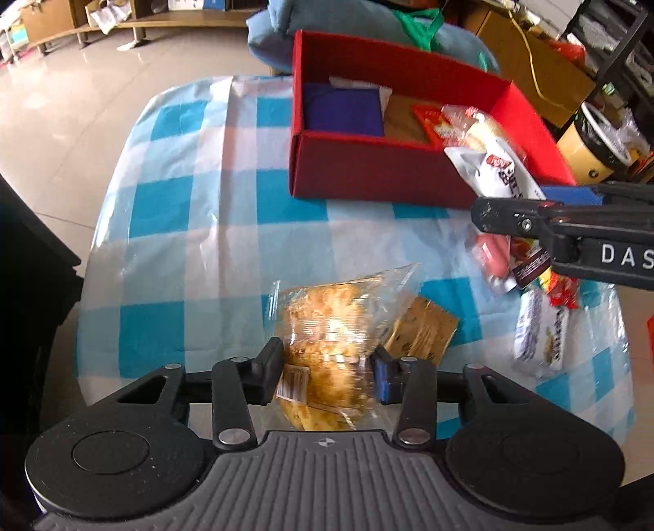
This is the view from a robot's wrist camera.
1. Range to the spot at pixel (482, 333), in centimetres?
21.9 cm
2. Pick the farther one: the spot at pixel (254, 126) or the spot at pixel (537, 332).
the spot at pixel (254, 126)
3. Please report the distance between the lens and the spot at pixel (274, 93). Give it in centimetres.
28.4 cm
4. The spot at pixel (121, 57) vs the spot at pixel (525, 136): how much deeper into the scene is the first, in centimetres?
39.4 cm
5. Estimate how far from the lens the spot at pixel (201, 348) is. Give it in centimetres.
18.6 cm
